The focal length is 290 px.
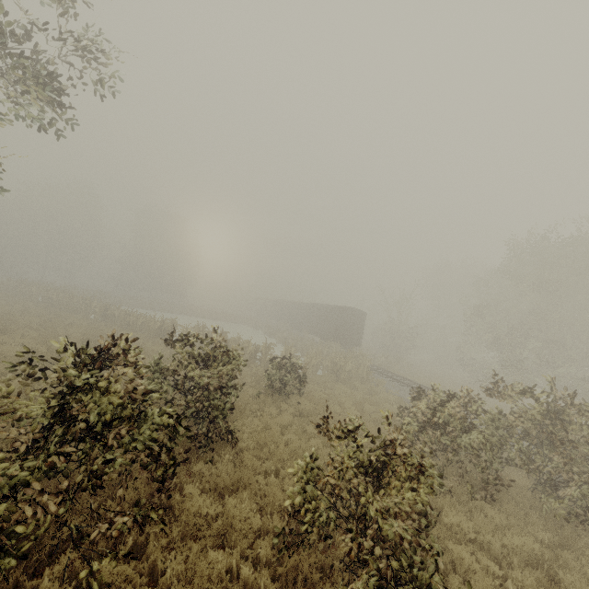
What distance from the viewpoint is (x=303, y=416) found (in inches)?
447

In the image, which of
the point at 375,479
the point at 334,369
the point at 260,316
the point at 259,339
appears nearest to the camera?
the point at 375,479

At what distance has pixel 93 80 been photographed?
6.77 metres

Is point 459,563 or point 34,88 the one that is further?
point 34,88

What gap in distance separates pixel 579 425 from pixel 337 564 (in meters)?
7.58

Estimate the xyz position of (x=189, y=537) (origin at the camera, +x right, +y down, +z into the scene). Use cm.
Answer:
(-176, 404, 491)

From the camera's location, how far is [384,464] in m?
4.65

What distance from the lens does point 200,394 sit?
7.82 meters

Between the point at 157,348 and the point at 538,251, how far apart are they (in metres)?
26.7

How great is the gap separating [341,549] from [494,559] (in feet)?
14.2

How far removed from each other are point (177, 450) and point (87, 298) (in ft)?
78.4

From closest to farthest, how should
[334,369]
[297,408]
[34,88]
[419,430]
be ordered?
[34,88]
[419,430]
[297,408]
[334,369]

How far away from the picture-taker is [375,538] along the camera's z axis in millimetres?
4105

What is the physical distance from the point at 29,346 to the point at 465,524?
1658 cm

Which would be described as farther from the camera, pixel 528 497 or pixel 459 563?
pixel 528 497

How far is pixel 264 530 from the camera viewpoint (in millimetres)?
5324

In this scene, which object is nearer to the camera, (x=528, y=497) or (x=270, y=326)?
(x=528, y=497)

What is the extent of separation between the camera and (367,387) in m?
18.1
